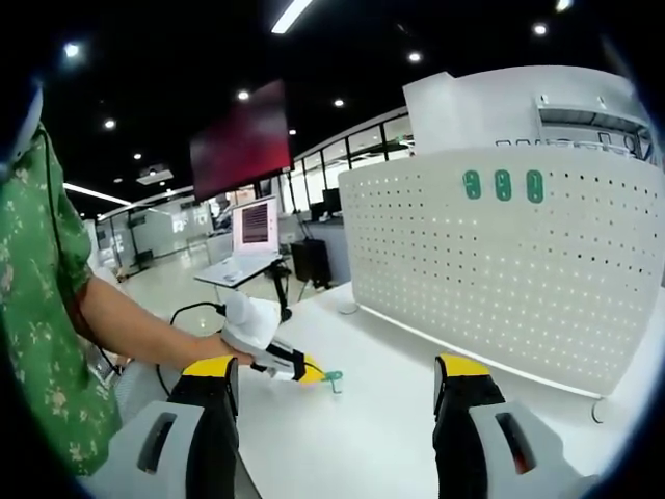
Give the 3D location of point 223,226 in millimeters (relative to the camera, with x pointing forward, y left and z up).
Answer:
(4470, 2531, 708)

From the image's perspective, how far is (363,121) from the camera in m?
3.79

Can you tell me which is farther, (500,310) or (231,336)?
(500,310)

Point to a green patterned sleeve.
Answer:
[71, 234]

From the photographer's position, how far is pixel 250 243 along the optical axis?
2.992 feet

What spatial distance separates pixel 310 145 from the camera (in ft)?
16.62

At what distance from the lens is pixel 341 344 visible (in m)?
0.47

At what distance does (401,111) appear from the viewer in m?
3.08

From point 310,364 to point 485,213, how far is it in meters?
0.37

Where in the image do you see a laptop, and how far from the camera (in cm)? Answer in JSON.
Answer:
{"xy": [248, 241], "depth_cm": 91.7}

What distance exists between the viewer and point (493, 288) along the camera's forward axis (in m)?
0.29

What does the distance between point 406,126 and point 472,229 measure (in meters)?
3.76

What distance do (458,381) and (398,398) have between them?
0.29m

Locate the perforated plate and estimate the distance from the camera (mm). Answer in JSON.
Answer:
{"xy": [509, 281], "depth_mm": 259}

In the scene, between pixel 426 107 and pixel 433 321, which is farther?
pixel 426 107

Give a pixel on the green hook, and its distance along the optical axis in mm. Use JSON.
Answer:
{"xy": [333, 378], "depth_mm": 355}

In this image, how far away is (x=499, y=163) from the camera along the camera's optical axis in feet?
0.74

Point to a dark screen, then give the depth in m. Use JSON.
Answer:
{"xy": [241, 140], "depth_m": 0.675}

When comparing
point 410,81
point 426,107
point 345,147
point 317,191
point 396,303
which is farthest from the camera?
point 317,191

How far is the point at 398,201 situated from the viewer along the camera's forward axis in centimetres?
40.7

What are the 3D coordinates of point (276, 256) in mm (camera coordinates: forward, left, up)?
(834, 230, 5)

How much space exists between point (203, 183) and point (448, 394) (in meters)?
1.07
